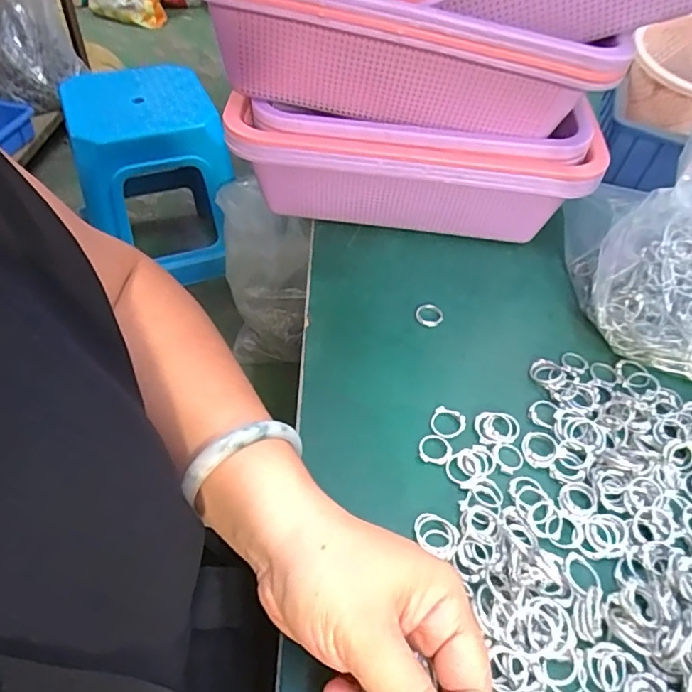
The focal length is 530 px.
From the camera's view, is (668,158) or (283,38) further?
(668,158)

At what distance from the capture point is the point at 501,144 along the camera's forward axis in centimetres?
39.5

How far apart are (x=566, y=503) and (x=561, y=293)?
7.62 inches

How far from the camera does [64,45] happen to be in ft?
4.758

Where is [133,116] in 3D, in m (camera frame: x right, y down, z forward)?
(-0.427, -0.463, 1.067)

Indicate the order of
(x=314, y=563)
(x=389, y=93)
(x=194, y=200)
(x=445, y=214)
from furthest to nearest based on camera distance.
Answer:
(x=194, y=200) → (x=445, y=214) → (x=389, y=93) → (x=314, y=563)

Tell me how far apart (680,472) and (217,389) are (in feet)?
0.967

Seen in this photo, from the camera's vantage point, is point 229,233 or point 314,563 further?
point 229,233

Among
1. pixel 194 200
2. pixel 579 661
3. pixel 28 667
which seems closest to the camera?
pixel 28 667

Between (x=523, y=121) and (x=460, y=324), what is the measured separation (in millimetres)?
154

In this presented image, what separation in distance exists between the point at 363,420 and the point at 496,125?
235 millimetres

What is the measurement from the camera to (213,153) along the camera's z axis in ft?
3.512

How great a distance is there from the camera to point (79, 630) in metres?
0.160

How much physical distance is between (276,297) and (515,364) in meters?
0.824

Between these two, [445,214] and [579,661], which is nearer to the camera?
[579,661]

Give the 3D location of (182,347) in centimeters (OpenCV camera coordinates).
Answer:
(-9.0, 0.1, 29.3)

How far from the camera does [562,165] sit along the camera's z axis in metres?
0.399

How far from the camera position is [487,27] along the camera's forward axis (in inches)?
12.82

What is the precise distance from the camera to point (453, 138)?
38.9 cm

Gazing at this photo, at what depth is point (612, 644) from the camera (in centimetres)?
26.9

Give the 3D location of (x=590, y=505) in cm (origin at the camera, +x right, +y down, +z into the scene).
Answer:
(14.7, 9.6, 32.0)

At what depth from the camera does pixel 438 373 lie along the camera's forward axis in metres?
0.381

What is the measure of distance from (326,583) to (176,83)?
116.3cm
